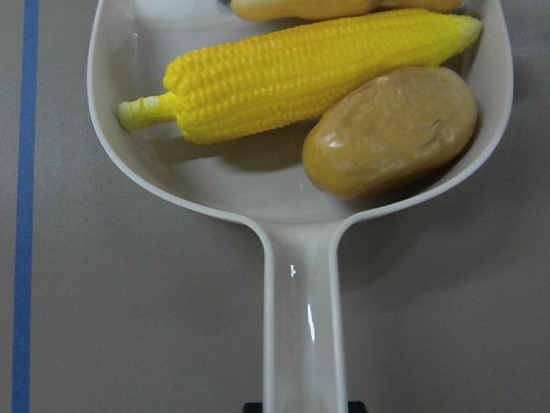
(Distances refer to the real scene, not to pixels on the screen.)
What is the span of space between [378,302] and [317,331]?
0.268 feet

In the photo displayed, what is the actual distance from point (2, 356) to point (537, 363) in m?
0.297

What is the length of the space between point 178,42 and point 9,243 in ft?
0.529

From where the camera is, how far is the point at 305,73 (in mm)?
204

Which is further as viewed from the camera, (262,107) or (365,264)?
(365,264)

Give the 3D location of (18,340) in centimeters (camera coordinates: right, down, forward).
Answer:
(-14.6, 7.5, 22.6)

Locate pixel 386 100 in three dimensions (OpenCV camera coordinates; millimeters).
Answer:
(54, -53, 194)

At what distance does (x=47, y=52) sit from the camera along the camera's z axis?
0.873 ft

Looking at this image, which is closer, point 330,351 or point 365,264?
point 330,351

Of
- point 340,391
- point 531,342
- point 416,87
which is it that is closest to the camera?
point 340,391

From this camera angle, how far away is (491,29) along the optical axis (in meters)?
0.219

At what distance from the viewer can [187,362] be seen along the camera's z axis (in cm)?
22.1

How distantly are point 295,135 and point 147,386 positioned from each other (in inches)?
6.48

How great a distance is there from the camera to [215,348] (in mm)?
222

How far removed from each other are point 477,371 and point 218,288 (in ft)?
0.487

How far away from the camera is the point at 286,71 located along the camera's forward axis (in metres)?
0.204

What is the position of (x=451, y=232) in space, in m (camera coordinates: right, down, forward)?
(0.102, 0.014, 0.232)

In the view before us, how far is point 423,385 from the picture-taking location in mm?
215

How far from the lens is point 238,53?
204 millimetres

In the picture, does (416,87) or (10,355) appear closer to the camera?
(416,87)

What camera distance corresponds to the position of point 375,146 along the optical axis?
0.190m

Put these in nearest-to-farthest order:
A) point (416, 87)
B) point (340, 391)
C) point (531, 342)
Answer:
point (340, 391)
point (416, 87)
point (531, 342)
